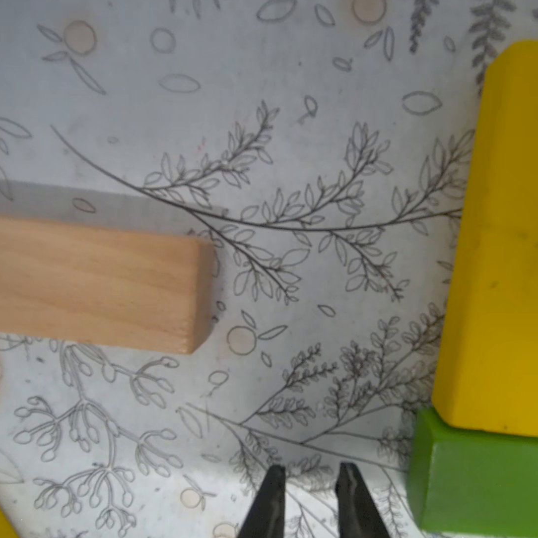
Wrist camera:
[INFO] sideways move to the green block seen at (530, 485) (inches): 2.4 right
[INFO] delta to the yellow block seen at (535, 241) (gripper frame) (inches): 2.2 right, 2.4 up, 0.7 forward
